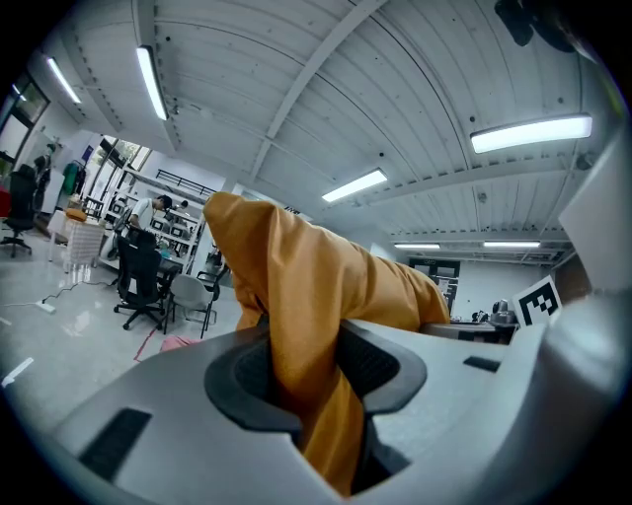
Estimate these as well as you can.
Prompt: Guess how far pixel (384, 146) is from the lens.
Response: 5.1 ft

Prompt: Who is nearer to the camera, pixel (287, 143) or pixel (335, 171)?
Response: Pixel (287, 143)

Prompt: Which one is more in the foreground, pixel (251, 166) or pixel (380, 123)?
Response: Pixel (380, 123)

Prompt: How far away does pixel (422, 236) sit from the point where this was shot?
Response: 11.5 ft

Prompt: Can you tell if pixel (412, 228) is more than 7 ft away from the camera? Write 1 for yes and 0 for no.
Response: 1

Prompt: Report the point-to-point distance between pixel (251, 166) and pixel (287, 143).
Response: 3.9 ft

Prompt: Please give distance of pixel (384, 146) from pixel (422, 236).
Response: 9.7 ft

